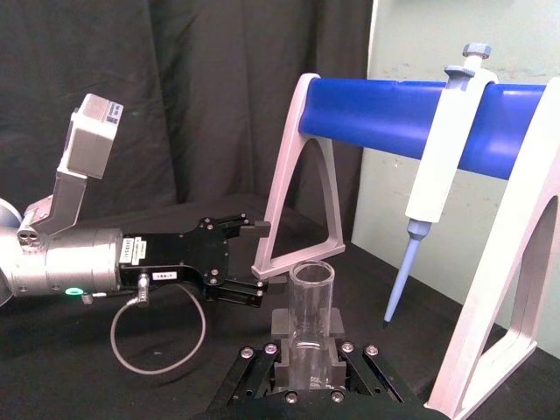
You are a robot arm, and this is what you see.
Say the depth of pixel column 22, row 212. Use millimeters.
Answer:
~634mm
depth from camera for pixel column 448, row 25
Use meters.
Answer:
~0.677m
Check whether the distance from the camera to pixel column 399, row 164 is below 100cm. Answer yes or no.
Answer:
yes
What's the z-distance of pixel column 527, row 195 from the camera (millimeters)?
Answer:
~233mm
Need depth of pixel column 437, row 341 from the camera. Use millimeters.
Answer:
~396mm
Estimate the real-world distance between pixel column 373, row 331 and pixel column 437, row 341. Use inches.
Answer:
~2.8in
